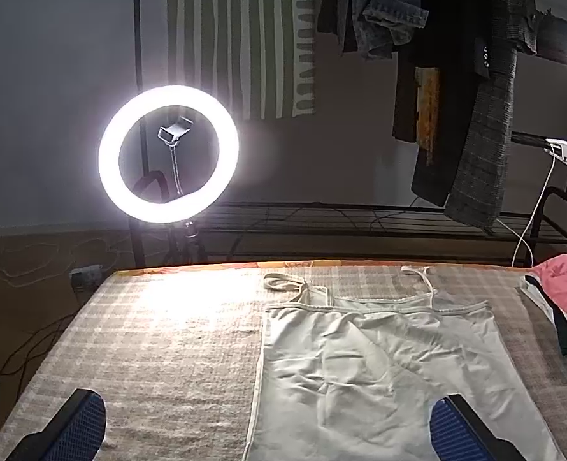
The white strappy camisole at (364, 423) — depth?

0.37 metres

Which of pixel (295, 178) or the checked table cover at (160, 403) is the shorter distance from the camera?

The checked table cover at (160, 403)

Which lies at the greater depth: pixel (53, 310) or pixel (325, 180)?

Pixel (325, 180)

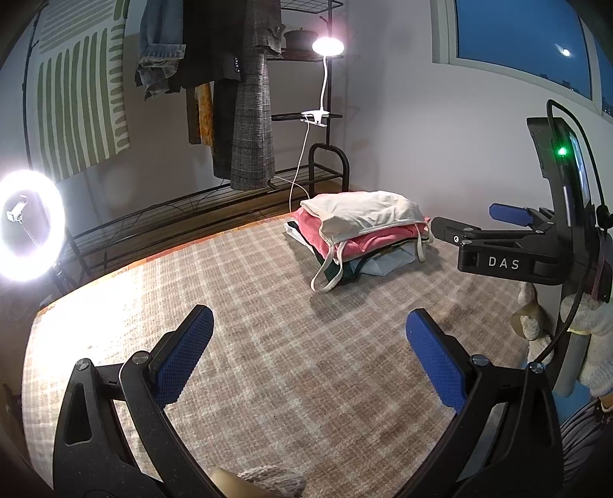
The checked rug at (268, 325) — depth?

0.33 metres

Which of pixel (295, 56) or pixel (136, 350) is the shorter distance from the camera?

Pixel (136, 350)

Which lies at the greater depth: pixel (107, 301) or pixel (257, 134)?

Pixel (257, 134)

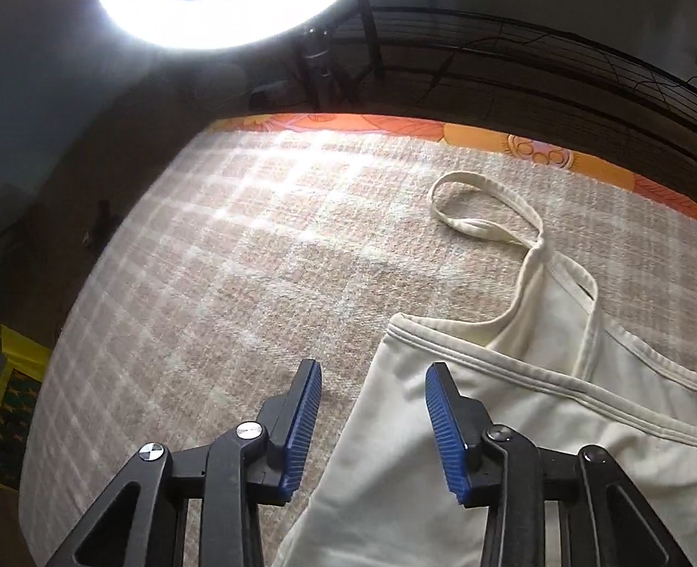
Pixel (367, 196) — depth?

0.21 metres

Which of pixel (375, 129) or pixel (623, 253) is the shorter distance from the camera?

Pixel (623, 253)

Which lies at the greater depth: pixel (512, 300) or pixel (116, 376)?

Pixel (116, 376)

